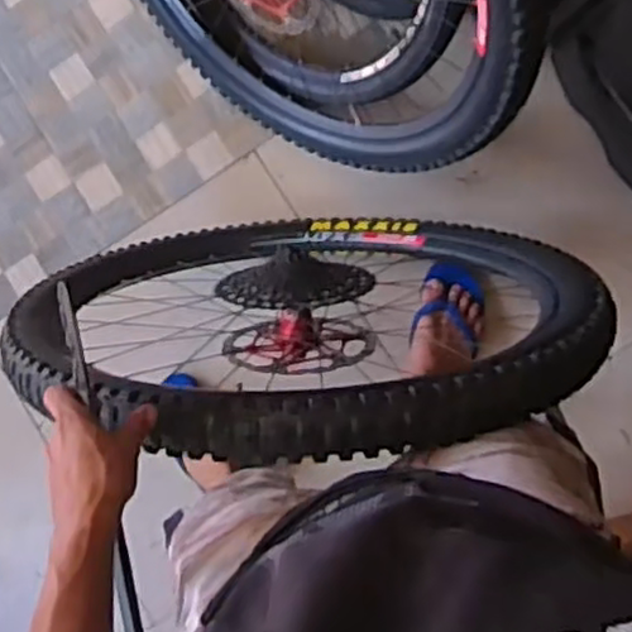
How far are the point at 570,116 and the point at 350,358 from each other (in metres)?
0.625

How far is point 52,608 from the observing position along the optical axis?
0.575m

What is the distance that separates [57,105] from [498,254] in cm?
79.4

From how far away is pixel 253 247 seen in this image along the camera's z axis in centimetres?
137.1

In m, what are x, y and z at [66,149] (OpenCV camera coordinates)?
(-0.444, -0.296, 1.431)

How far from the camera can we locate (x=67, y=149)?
143.1 cm

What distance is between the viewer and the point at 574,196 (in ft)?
4.691

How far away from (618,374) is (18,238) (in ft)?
3.402

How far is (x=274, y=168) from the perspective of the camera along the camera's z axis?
142.6cm

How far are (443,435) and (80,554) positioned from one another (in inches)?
13.00

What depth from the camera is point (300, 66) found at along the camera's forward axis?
126.8cm

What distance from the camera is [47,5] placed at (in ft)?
4.638

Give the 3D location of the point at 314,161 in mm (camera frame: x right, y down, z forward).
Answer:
(-6, -266, 1417)

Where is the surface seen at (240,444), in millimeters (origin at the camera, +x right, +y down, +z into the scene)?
(-69, 107, 757)

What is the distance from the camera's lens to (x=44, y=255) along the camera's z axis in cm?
146.4

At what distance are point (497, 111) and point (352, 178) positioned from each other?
0.463 metres

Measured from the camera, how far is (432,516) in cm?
53.6
